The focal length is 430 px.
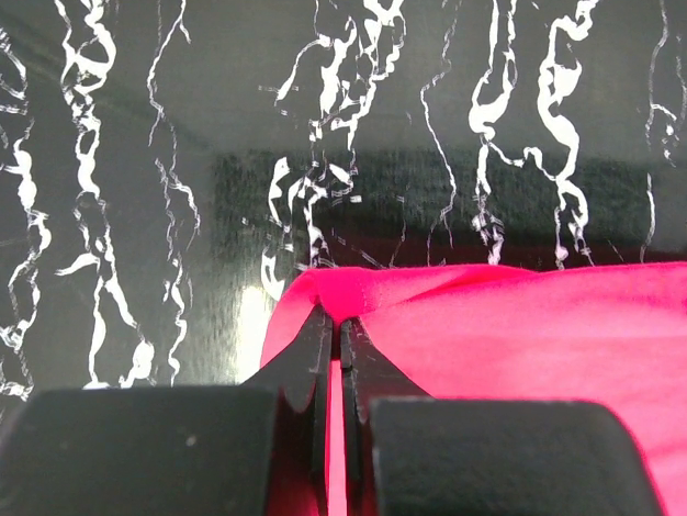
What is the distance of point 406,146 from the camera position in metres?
0.24

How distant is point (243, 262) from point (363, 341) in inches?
5.90

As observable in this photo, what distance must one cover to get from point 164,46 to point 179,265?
0.12 metres

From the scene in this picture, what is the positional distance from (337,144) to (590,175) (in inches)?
5.81

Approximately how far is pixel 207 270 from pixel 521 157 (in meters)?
0.19

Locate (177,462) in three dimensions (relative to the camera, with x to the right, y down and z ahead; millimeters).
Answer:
(-12, 15, 30)

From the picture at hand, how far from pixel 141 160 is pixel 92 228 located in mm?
47

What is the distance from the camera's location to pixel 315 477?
0.202ft

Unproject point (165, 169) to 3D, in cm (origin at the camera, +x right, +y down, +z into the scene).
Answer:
(-9.8, -4.8, 23.4)

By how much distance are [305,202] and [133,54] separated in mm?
120

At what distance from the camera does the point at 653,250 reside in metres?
0.25

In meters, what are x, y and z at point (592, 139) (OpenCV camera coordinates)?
(0.143, -0.068, 0.244)

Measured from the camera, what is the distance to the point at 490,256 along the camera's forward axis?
0.815ft

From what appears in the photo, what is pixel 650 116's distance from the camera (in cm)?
24.4

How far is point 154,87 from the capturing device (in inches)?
9.00

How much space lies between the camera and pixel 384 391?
0.254 feet

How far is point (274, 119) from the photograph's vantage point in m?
0.23

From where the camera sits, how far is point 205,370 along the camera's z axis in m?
0.25
